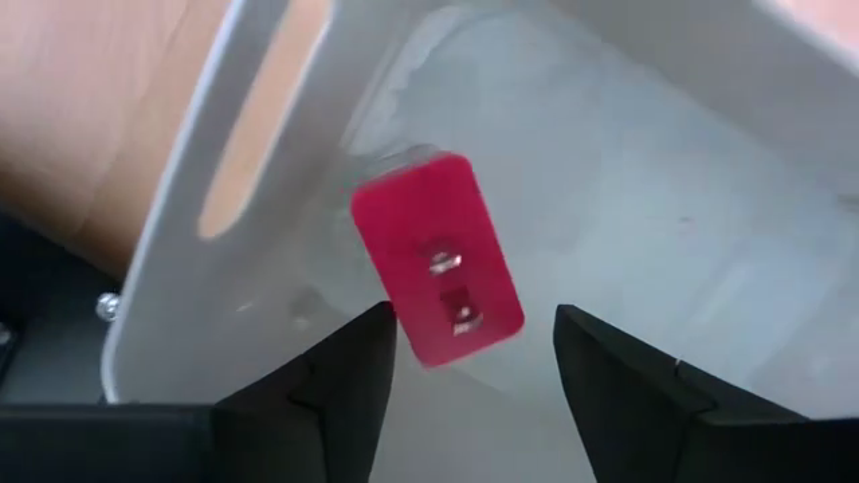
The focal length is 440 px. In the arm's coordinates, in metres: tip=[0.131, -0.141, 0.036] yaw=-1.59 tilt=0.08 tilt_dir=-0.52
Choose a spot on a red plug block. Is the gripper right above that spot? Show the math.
Red plug block: at (436, 258)
Spot straight below the gripper: (473, 321)
Offset right in the picture: about -0.009 m
Offset up in the picture: about 0.019 m
Picture right, in the arm's axes = (cos(yaw), sin(yaw)) = (cos(-1.59), sin(-1.59)) = (-0.019, -1.000)
Picture up, in the arm's axes = (-sin(yaw), cos(yaw)) = (1.000, -0.019)
Move = offset right * picture right + offset up * picture up = -0.009 * (-0.019, -1.000) + 0.019 * (1.000, -0.019) = (0.019, 0.009) m
Goal = tip + move = (0.131, -0.141) + (0.019, 0.009) = (0.150, -0.132) m
Length of the move = sqrt(0.019^2 + 0.009^2) = 0.021 m
Lined up (within 0.02 m)? 0.021 >= 0.02, so no
